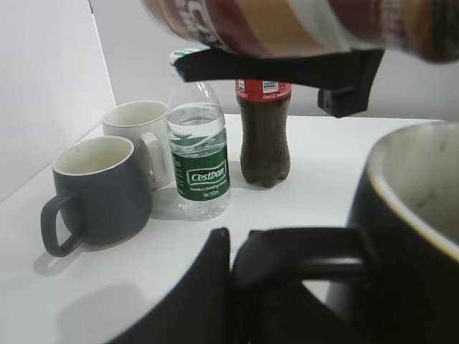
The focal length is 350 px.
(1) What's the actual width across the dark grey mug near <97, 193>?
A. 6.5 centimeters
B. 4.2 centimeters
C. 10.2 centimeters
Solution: C. 10.2 centimeters
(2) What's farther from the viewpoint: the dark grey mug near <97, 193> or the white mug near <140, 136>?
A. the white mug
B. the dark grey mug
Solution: A. the white mug
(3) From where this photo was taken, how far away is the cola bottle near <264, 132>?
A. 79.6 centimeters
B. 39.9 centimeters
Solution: B. 39.9 centimeters
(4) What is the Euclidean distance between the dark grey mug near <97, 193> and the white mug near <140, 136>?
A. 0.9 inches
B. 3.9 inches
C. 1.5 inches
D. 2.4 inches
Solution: B. 3.9 inches
